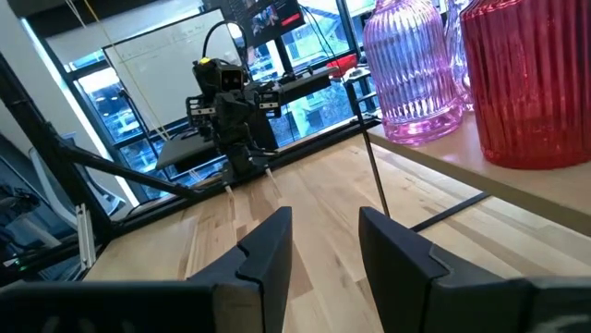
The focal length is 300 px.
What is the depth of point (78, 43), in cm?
324.2
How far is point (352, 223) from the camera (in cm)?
43.5
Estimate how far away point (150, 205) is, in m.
0.80
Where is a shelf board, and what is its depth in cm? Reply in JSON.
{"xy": [550, 192], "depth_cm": 13.8}
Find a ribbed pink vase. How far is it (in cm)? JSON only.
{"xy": [403, 33], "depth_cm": 21.4}
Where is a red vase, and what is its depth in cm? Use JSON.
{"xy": [526, 35], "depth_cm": 13.4}
